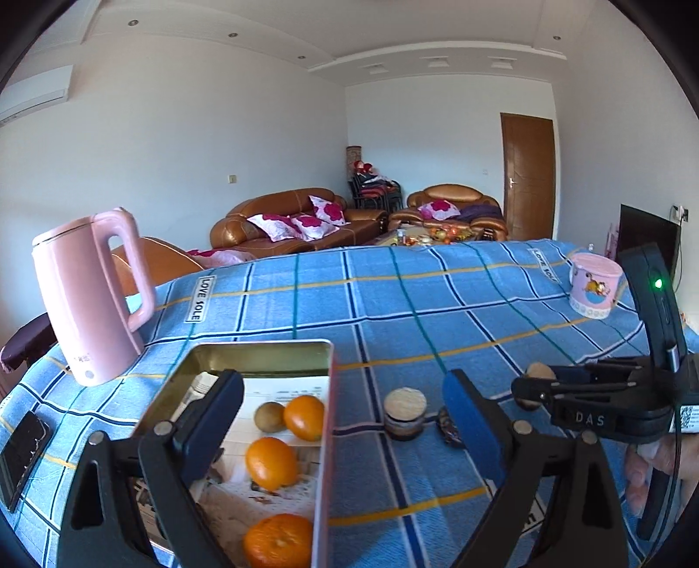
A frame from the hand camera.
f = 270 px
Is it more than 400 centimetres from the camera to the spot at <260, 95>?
no
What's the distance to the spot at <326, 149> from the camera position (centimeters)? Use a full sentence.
The spot at <326, 149> lies at roughly 363.1 centimetres from the camera.
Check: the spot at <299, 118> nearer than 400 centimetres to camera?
yes
